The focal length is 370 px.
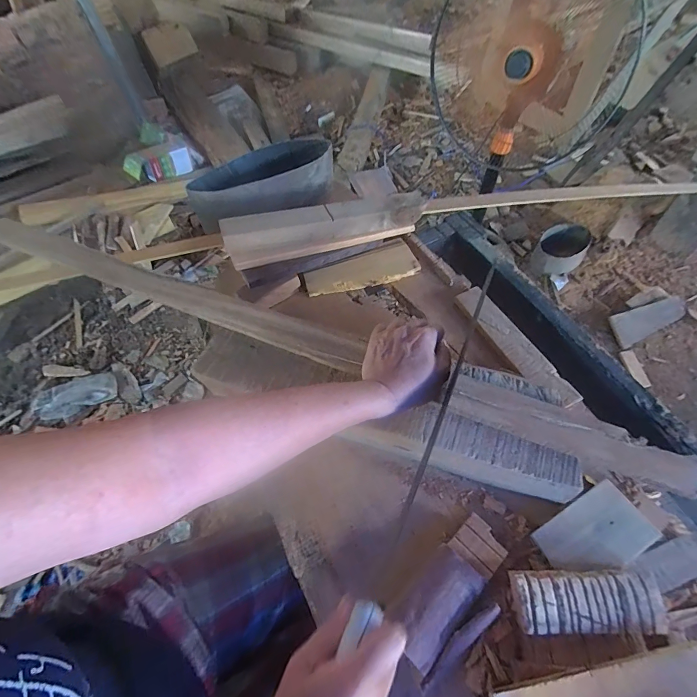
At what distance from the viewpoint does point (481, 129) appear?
2075 mm

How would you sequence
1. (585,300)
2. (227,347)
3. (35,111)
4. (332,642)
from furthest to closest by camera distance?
(35,111)
(585,300)
(227,347)
(332,642)

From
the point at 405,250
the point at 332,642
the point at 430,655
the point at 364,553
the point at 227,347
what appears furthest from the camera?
the point at 405,250

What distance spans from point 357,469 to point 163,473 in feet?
0.864

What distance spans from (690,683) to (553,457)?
0.198 meters

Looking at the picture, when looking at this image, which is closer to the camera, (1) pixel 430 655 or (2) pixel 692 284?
(1) pixel 430 655

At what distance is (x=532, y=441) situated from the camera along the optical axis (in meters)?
0.387

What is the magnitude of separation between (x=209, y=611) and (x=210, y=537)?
0.080 metres

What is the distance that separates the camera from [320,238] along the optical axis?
604 millimetres

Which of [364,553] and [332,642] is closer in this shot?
[332,642]

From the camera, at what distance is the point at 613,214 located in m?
1.525

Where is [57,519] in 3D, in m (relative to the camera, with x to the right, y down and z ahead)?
(-0.151, 0.089, 0.195)

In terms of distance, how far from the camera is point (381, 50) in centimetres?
223.3

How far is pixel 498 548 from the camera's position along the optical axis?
1.317 ft

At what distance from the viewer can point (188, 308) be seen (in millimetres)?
499

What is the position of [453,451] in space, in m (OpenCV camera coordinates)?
(0.110, 0.108, 0.394)

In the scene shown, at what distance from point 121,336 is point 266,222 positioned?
1217 mm

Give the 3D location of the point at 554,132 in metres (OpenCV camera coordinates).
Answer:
(1.062, -1.111, 1.927)

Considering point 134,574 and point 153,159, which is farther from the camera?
point 153,159

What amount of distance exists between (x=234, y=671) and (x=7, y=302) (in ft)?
5.995

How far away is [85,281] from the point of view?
162.4 centimetres

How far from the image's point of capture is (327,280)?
2.040 feet

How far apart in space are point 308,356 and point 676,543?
0.448 m
